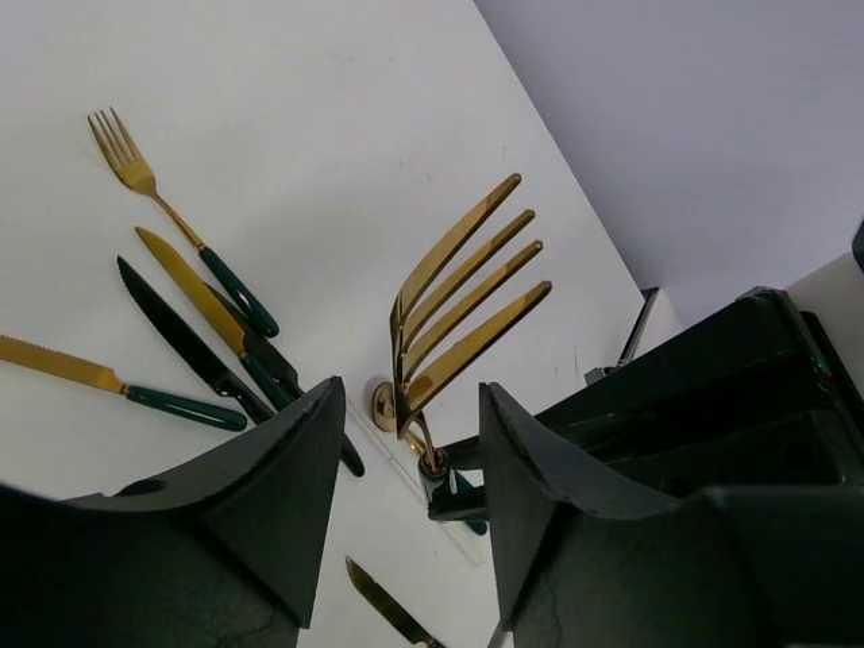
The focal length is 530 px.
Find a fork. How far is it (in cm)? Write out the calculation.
Pixel: (124, 158)
Opposite edges: (92, 113), (261, 334)
Apparent size = √((261 - 92)² + (334 - 113)²) = 278 px
True size ≈ 19.2 cm
Depth = focal length · true size / apparent size = 530 · 19.2 / 278 = 36.6 cm
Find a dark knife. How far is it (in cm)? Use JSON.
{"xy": [172, 327], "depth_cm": 36.8}
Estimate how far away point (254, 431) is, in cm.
10.0
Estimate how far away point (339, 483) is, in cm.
43.4
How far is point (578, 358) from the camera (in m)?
0.690
